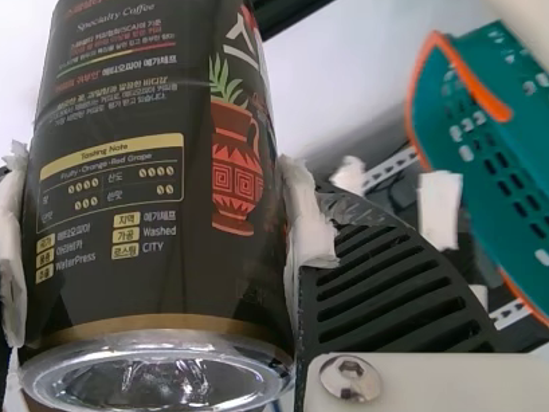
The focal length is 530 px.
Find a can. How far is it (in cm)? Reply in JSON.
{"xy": [153, 223], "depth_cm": 9.0}
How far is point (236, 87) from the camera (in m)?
0.107
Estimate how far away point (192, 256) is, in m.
0.089
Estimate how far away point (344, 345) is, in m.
0.075
